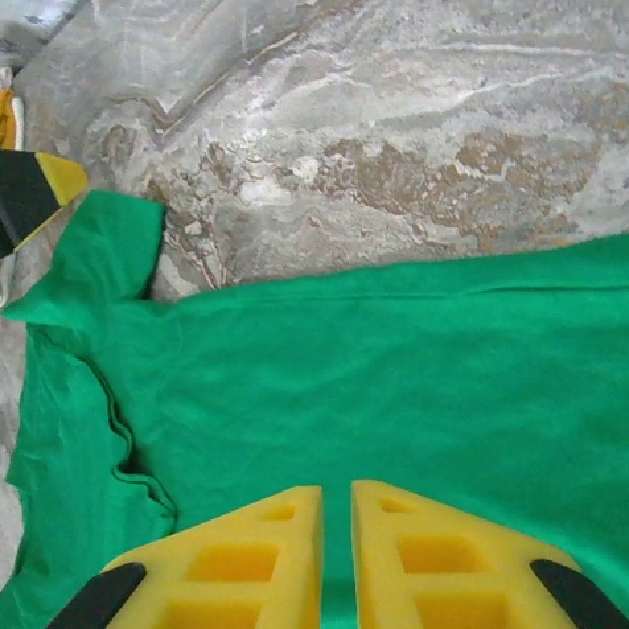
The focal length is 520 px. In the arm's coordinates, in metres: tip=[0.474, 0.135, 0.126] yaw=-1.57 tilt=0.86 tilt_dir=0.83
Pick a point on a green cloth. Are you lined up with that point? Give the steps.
Green cloth: pixel (560, 394)
Going straight down, the gripper lands at: (541, 438)
Gap right in the picture ≈ 0.007 m
Gap up in the picture ≈ 0.015 m
Picture right, in the arm's axes = (cos(yaw), sin(yaw)) = (cos(-1.57), sin(-1.57)) = (0.001, -1.000)
Picture up, in the arm's axes = (-sin(yaw), cos(yaw)) = (1.000, 0.001)
Move = gap right * picture right + gap up * picture up = 0.007 * (0.001, -1.000) + 0.015 * (1.000, 0.001) = (0.015, -0.007) m
Target = tip + move = (0.474, 0.135) + (0.015, -0.007) = (0.489, 0.128) m
Length of the move = sqrt(0.015^2 + (-0.007)^2) = 0.017 m
Lined up (within 0.02 m)? 0.017 < 0.02, so yes
